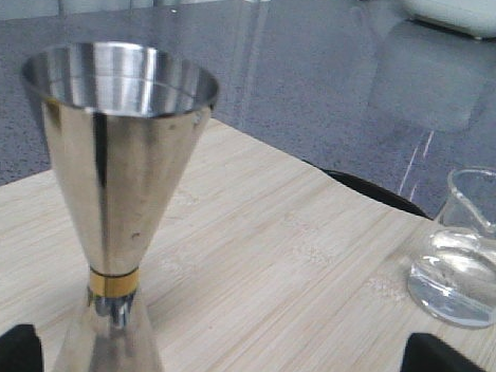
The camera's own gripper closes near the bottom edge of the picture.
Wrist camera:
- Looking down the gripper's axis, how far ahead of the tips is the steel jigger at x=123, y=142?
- approx. 13 mm
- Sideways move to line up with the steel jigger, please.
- 21 mm left
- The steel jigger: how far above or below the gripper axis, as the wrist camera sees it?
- 48 mm up
